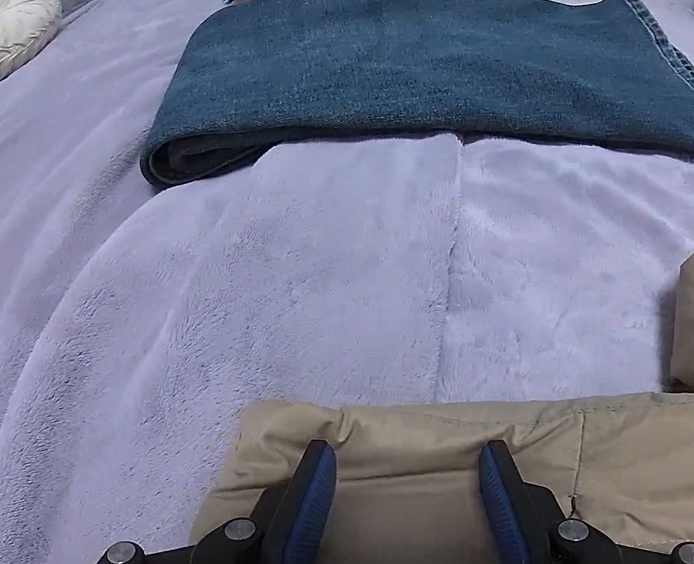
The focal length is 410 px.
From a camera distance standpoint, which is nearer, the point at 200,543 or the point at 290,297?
the point at 200,543

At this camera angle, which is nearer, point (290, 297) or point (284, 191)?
point (290, 297)

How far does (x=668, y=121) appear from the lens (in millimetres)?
197

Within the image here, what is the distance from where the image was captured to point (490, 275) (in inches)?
6.02

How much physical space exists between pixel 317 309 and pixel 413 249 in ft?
0.147

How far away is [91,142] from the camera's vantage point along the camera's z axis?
0.780 ft

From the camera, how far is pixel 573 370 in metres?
0.125

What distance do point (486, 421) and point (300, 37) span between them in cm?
27.6

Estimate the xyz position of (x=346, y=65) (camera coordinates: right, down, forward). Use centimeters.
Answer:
(-0.5, -13.1, 22.5)

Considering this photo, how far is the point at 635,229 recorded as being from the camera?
160 mm

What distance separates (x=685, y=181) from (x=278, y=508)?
0.266 metres

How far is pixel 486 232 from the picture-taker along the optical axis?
0.547 ft

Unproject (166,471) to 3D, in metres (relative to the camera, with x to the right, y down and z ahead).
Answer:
(-0.059, 0.056, 0.112)

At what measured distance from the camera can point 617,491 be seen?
0.094m

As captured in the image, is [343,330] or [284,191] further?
[284,191]

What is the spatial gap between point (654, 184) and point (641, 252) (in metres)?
0.064

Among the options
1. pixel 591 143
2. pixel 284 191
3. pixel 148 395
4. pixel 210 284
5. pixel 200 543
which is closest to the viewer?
pixel 200 543

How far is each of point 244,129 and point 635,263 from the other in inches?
7.83

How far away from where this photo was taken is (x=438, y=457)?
0.350 ft

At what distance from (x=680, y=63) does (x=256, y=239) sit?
36.5cm

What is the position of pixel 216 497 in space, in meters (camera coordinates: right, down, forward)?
(-0.040, 0.059, 0.103)

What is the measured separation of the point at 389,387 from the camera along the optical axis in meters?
0.126

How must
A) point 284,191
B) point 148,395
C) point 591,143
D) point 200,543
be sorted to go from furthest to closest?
point 591,143 → point 284,191 → point 148,395 → point 200,543
